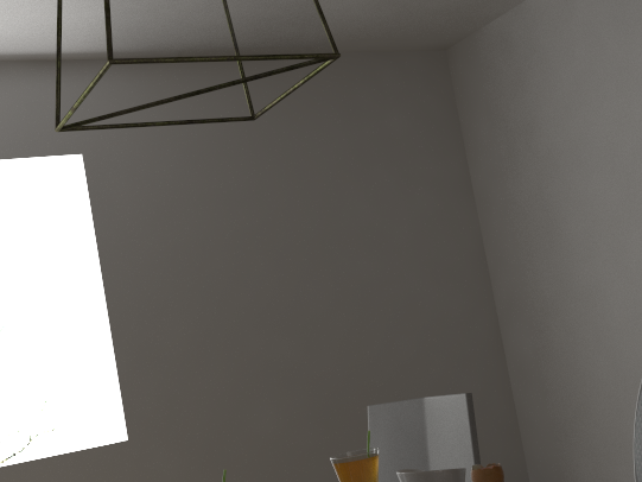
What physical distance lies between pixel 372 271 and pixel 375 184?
44 cm

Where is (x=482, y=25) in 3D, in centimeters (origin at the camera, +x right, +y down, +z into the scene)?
(81, -109, 527)

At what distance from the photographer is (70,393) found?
489cm

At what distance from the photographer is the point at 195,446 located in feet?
15.3

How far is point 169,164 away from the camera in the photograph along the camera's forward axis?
485cm

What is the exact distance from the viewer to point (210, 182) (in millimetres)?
4915

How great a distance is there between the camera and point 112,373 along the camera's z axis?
4658mm

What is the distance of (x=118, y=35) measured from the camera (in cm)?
126

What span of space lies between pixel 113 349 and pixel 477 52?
7.71ft

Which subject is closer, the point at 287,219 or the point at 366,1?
the point at 366,1

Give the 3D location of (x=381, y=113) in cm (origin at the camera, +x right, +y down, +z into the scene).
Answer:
(31, -65, 538)

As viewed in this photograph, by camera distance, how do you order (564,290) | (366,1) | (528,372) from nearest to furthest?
(366,1) < (564,290) < (528,372)

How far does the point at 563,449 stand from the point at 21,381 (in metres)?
2.57

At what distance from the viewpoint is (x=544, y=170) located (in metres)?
4.99

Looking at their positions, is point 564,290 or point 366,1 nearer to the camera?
point 366,1

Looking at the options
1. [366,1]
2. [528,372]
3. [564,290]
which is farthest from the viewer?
[528,372]

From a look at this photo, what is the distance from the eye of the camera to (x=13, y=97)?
4.61 m

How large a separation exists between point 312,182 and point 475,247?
968 mm

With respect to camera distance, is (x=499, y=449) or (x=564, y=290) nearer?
(x=564, y=290)

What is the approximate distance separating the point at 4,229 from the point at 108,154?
2.03 feet

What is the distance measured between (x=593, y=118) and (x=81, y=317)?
2.52 metres

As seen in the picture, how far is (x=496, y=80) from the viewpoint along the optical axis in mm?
5248

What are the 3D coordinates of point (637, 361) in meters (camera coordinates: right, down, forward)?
(1.40, 0.53, 4.55)
